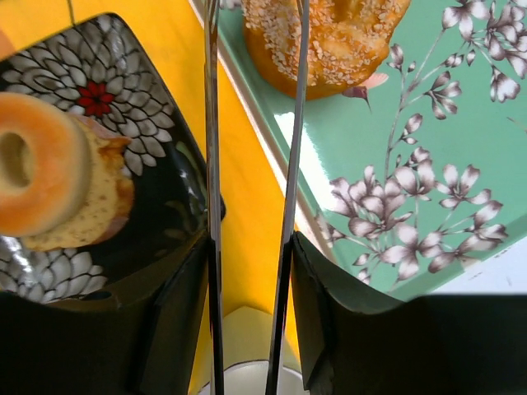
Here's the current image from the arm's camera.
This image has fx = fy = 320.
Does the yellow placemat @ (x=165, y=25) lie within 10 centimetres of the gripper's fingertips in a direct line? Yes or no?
No
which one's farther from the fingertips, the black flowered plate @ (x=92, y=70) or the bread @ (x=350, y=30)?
The black flowered plate
